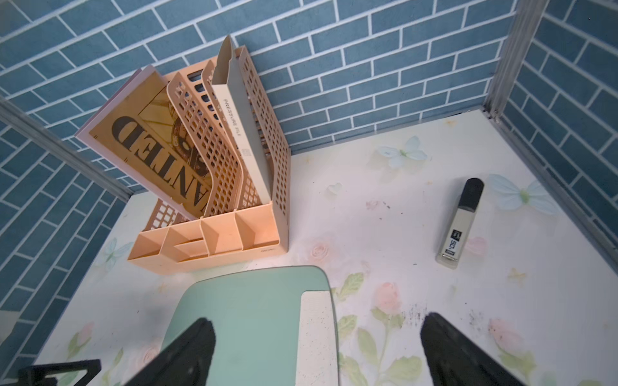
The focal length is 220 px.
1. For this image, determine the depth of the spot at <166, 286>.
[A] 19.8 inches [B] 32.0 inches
A
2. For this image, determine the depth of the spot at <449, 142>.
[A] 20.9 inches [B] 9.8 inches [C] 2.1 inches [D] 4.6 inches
A
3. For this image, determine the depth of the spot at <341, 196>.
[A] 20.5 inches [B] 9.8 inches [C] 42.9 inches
A
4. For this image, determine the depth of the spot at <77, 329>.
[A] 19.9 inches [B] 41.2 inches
A
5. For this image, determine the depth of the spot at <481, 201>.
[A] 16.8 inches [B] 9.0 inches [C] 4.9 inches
A
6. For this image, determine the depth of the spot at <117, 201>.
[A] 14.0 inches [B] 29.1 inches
B
